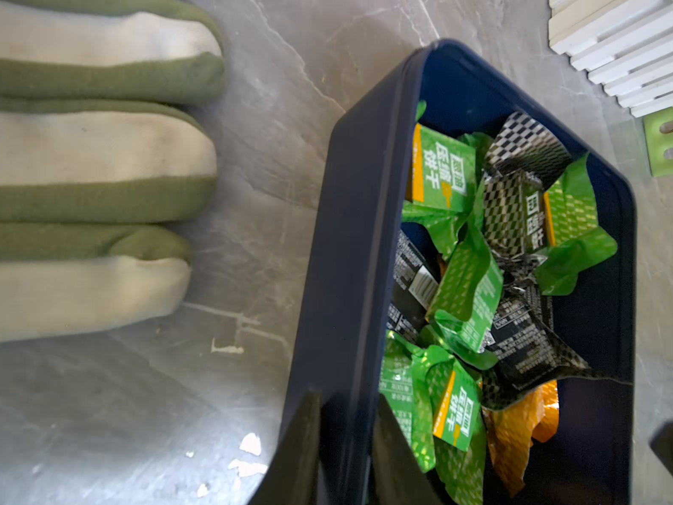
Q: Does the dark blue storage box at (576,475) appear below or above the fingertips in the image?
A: Below.
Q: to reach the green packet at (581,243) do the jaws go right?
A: Yes.
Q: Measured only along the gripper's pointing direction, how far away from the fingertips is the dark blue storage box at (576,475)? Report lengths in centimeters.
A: ~3.2 cm.
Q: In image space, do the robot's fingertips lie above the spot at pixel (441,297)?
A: No.
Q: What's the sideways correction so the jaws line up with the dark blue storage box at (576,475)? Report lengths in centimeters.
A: Right 14.3 cm.
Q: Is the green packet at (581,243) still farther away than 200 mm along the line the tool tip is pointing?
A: No.
